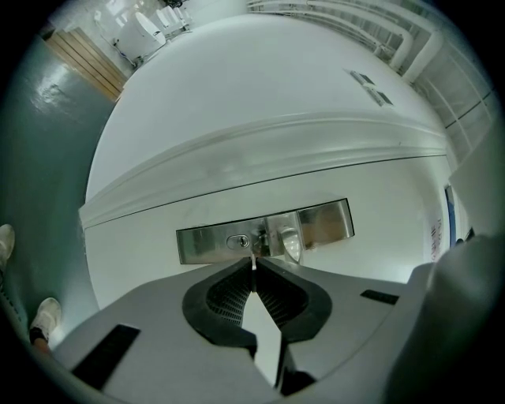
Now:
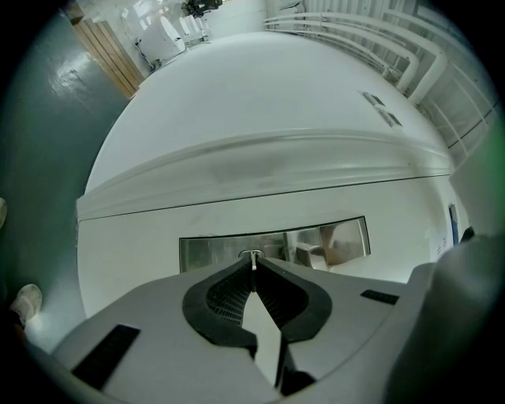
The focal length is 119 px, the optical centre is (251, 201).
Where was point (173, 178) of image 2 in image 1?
[165, 176]
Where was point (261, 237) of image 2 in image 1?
[246, 223]
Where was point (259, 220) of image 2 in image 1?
[245, 208]
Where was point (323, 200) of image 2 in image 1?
[306, 185]
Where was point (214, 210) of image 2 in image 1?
[204, 202]
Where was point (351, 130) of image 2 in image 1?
[335, 113]
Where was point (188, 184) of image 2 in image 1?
[178, 180]
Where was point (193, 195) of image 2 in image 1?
[184, 190]
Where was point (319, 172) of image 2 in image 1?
[301, 157]
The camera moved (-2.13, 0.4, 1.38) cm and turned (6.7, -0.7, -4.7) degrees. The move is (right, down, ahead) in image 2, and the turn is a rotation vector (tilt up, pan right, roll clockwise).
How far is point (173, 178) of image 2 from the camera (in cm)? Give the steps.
Match in image 1: (165, 176)
Lens distortion: too large to triangulate
Estimated depth ~ 20.5 cm
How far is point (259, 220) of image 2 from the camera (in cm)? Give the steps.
Match in image 1: (245, 208)
Lens distortion: small
Corrected for the turn = (245, 208) rotated by (-6.7, 0.7, 4.7) degrees = (245, 222)
Disparity in x = 245 - 259 = -14 px
Pixels from centre = 245 - 251 = -6 px
Depth = (focal length * move right - pixels from centre * move ahead) / disparity = (119 * (-2.13) - (-6) * 1.38) / (-14) = (-253.47 - (-8.28)) / (-14) = -245.19 / (-14) = 17.5 cm
